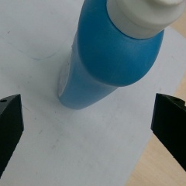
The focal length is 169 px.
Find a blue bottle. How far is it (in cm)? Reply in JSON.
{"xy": [107, 58], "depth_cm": 9.2}
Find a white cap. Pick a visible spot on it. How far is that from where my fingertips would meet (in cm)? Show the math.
Where the fingertips would meet: at (82, 102), depth ≈ 11.2 cm
White cap: at (146, 16), depth ≈ 7.1 cm
Ahead = object depth − fingertip depth = 7.1 − 11.2 = -4.1 cm
Right of the fingertips ≈ 2.3 cm
Down from the fingertips ≈ -3.9 cm
Straight-line distance = √(ahead² + right² + down²) = √((-4.1)² + 2.3² + (-3.9)²) = 6.1 cm
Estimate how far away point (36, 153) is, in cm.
23.1
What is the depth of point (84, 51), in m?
0.10
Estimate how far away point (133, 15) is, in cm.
7.2
